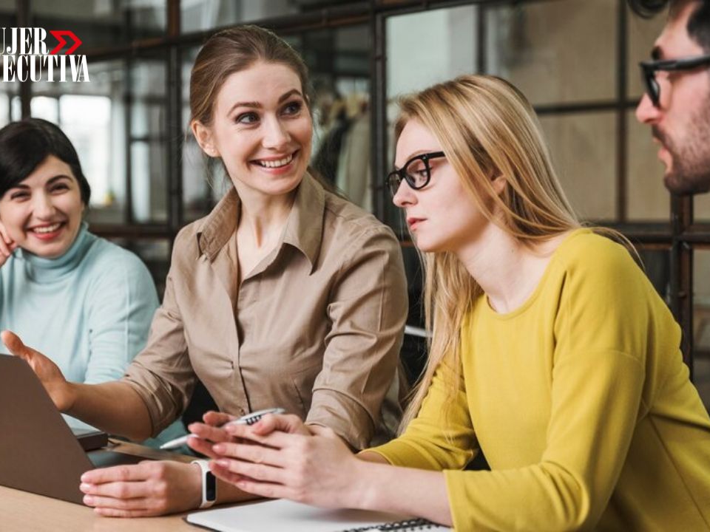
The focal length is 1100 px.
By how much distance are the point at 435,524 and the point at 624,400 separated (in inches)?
11.5

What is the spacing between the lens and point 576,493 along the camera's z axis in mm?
1380

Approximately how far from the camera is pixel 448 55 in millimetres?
4452

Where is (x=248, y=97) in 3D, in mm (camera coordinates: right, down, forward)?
(-205, -327, 2132)

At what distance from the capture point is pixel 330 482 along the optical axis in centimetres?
137

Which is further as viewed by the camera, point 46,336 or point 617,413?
point 46,336

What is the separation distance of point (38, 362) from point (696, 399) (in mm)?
1099

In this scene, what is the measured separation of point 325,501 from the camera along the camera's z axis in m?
1.38

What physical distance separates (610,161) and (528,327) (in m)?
5.48

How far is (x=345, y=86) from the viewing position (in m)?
3.73

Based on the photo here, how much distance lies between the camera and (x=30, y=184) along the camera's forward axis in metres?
2.63

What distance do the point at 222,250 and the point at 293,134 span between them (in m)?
0.28

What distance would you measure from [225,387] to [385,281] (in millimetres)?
395

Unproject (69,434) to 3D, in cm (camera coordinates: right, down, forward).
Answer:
(-41, 24, 157)

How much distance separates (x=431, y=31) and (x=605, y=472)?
7.57 ft

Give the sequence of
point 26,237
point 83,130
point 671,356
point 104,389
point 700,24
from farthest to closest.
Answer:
point 83,130
point 26,237
point 104,389
point 671,356
point 700,24

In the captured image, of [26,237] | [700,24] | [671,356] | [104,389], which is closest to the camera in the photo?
[700,24]

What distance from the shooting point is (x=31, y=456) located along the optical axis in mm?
1655

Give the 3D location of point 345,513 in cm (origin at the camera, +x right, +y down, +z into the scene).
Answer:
(-1, 33, 149)

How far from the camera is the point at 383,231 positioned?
2.07m

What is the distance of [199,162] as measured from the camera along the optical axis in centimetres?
367

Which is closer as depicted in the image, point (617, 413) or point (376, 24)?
point (617, 413)
